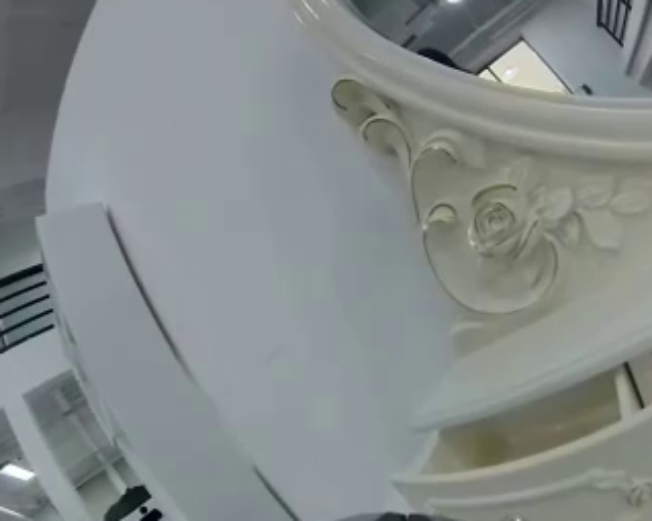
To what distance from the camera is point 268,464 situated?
732 millimetres

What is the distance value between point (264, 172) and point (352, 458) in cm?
52.6

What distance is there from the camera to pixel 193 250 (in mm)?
722

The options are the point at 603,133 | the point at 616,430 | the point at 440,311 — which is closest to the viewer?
the point at 616,430

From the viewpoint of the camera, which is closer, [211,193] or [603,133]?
[603,133]

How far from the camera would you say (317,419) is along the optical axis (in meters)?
0.545

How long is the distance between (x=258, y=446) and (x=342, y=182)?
0.702 m

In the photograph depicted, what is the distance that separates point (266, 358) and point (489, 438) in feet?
1.663

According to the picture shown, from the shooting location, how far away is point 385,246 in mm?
392

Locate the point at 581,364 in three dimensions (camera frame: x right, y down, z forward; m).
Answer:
(0.132, 0.047, 0.119)

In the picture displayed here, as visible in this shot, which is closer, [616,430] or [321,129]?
[616,430]

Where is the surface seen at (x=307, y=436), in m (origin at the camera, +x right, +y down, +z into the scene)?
(-0.053, 0.359, 0.581)

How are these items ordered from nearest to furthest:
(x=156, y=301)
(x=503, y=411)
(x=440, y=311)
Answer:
1. (x=503, y=411)
2. (x=440, y=311)
3. (x=156, y=301)

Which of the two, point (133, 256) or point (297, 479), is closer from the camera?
point (297, 479)

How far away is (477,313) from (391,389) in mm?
203

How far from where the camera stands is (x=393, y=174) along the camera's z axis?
369mm

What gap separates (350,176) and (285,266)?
0.614 feet

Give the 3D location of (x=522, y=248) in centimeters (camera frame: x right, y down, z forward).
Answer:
(16.2, -1.9, 23.2)

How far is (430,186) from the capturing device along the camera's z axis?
0.992 feet

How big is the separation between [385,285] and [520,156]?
0.222 metres

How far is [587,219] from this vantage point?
0.208 meters

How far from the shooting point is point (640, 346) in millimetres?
98

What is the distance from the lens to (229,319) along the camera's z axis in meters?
0.674
